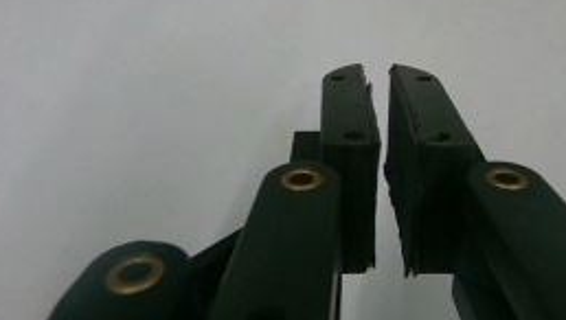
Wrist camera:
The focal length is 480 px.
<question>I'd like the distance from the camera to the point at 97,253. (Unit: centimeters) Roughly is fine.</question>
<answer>Approximately 13 centimeters.</answer>
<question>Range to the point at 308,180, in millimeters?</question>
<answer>78 millimeters.</answer>
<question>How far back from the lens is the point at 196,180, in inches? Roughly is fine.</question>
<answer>Estimated at 6 inches.</answer>
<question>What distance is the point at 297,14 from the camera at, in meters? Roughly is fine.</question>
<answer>About 0.16 meters.</answer>
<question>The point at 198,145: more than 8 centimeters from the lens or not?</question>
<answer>yes</answer>
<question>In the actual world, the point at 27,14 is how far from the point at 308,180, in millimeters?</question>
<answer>Estimated: 132 millimeters.</answer>
